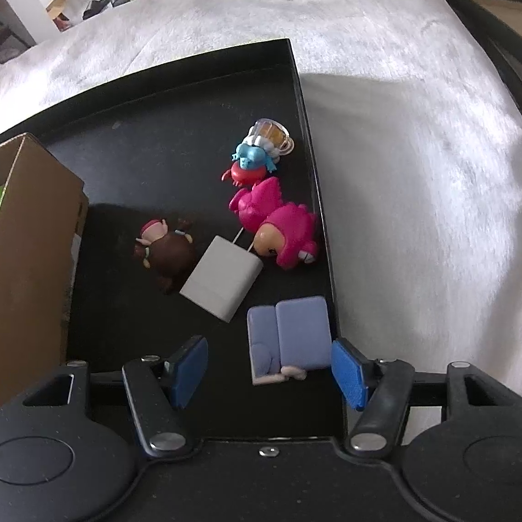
<question>Sorting detections by x ascending, would the brown figurine at (164,252) come after or before an object sitting exactly at the image centre?</question>
<answer>Before.</answer>
<question>To set a cup at the far right of the pair in the image, next to which object should it go, the pink figurine at (282,230) or the brown figurine at (164,252)?</question>
<answer>The pink figurine.</answer>
<question>If the robot turns its camera a little to the right, does the cardboard box at (21,252) move toward the middle of the view?</question>
<answer>No.</answer>
<question>To approach the cardboard box at (21,252), should a gripper at the image's centre head right or left in the picture?</question>
<answer>Left.</answer>
